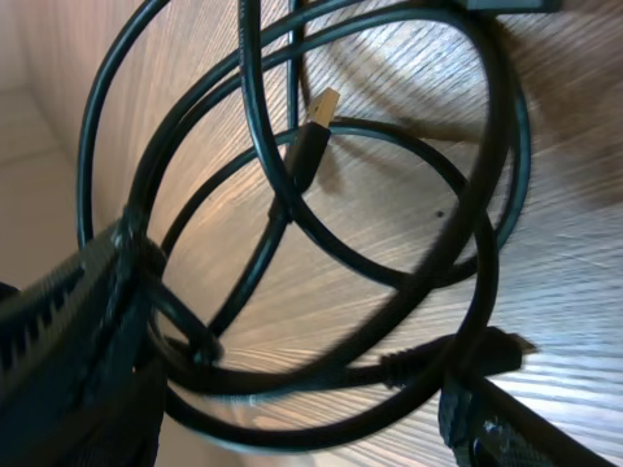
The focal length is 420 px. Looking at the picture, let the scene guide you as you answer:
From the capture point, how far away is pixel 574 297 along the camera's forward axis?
145 mm

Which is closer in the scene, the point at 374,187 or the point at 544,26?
the point at 544,26

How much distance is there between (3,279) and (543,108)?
710 mm

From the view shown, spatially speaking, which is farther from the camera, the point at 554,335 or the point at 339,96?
the point at 339,96

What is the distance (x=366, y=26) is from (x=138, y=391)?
0.457 feet

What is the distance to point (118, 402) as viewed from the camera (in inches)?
2.89

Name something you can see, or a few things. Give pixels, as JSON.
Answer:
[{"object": "gold-tipped plug", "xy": [316, 123]}]

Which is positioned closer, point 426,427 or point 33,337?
point 33,337

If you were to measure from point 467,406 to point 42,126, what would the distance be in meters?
0.781

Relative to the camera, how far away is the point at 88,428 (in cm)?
6.4

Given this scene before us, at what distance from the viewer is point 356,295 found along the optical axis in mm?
242

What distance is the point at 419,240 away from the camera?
0.617ft

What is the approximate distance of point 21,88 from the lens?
67.0 cm

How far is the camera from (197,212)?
36.6 cm

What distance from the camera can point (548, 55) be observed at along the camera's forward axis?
120 mm

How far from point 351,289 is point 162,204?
261mm

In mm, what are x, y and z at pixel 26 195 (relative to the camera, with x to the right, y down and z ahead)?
(-439, -59, 640)

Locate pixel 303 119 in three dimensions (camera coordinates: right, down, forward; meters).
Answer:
(-0.004, -0.056, 0.209)
